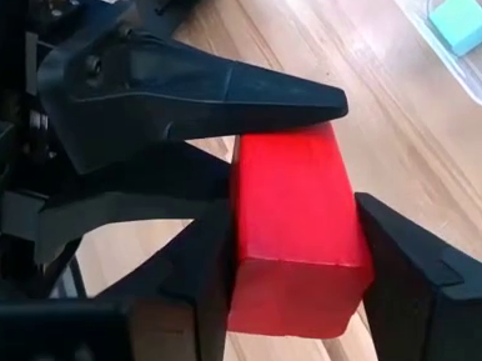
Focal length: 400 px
After rotating the image a quarter turn to the left, would the small solid teal block at 462,23 sit below or above the red block at 304,272?
[A] above [B] below
-> [A]
Should I advise someone starting from the small solid teal block at 462,23 to search to the right in the image for the red block at 304,272?
[A] yes [B] no
-> [B]
In a depth map where nearer surfaces are rendered brighter, which of the red block at 304,272 or the small solid teal block at 462,23 would appear darker?
[A] the small solid teal block [B] the red block
-> [A]
If I tell someone to run a cable straight from the camera to one object, which needs more cable, the small solid teal block at 462,23 or the red block at 304,272?
[A] the red block [B] the small solid teal block
-> [B]
